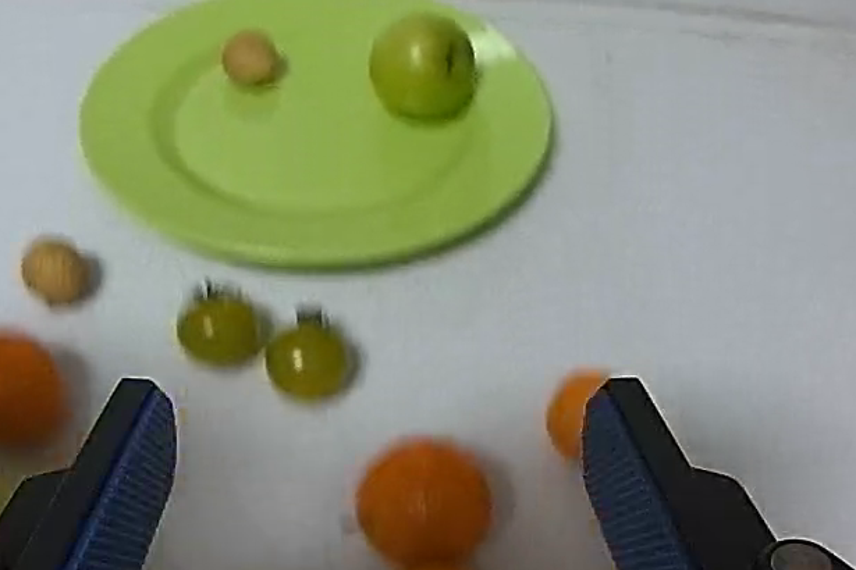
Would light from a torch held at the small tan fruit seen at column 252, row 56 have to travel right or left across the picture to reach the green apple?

right

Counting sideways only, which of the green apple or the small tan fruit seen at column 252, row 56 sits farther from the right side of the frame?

the small tan fruit

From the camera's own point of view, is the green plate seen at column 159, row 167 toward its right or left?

left

